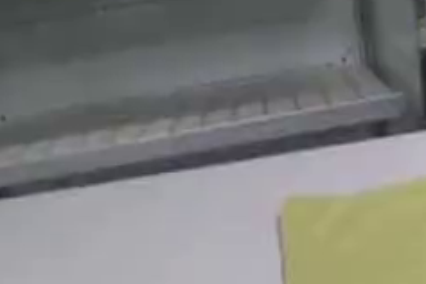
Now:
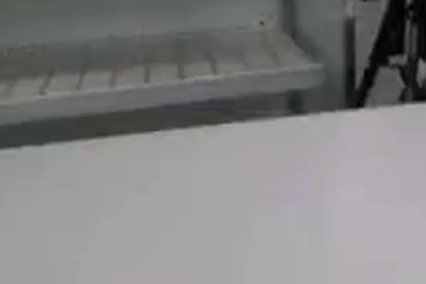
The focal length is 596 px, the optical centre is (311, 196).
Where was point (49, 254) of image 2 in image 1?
[133, 272]
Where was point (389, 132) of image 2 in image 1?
out of view
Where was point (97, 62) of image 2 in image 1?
[191, 106]
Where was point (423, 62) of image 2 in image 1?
out of view
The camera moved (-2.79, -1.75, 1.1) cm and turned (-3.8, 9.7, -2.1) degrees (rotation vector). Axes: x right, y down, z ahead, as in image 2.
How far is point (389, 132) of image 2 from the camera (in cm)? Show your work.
Match in image 1: out of view, so can't triangulate
Depth by eye ≈ 58.2 cm
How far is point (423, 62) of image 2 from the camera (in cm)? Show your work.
Match in image 1: out of view, so can't triangulate
Depth by eye ≈ 119.3 cm
